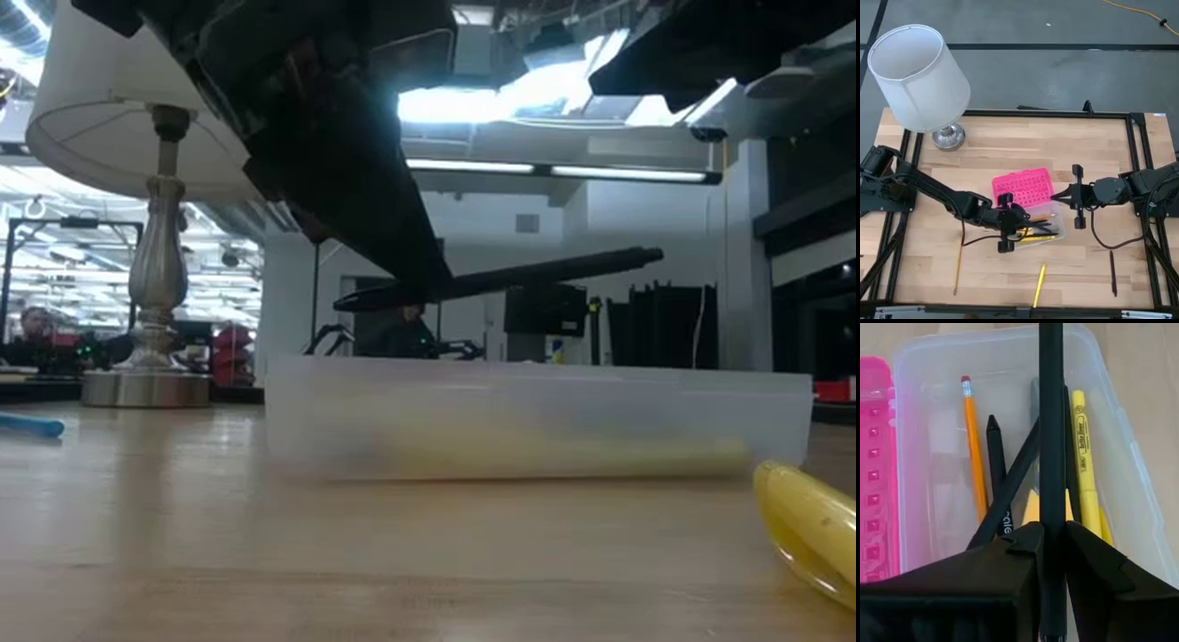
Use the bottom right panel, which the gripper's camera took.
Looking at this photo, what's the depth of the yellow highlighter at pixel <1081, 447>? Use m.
I'd say 0.187 metres.
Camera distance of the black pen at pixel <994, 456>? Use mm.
Its depth is about 184 millimetres.
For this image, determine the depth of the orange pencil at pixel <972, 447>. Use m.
0.192 metres or so.
